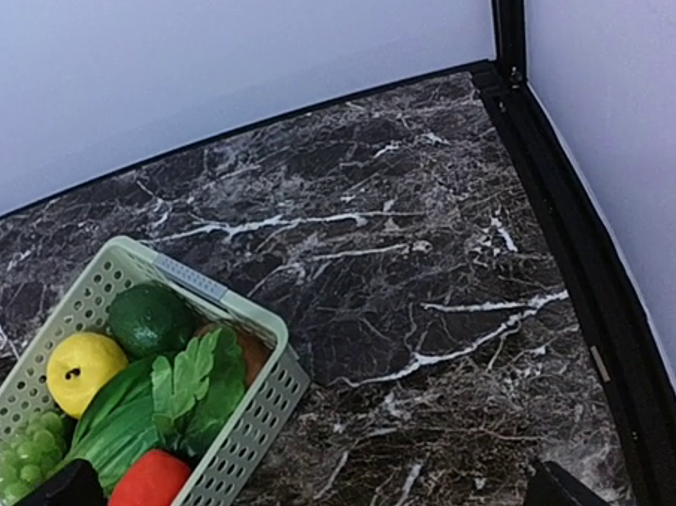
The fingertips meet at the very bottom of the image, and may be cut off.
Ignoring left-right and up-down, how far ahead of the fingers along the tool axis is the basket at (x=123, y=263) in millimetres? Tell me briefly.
Approx. 325 millimetres.
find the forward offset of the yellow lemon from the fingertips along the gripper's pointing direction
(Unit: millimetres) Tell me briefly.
Looks like 232 millimetres.
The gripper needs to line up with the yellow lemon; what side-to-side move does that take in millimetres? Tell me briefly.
That's 183 millimetres left.
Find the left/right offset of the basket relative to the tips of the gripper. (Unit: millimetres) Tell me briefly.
Close to 173 millimetres left.
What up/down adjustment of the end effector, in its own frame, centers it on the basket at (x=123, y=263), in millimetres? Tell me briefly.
It's 123 millimetres down.
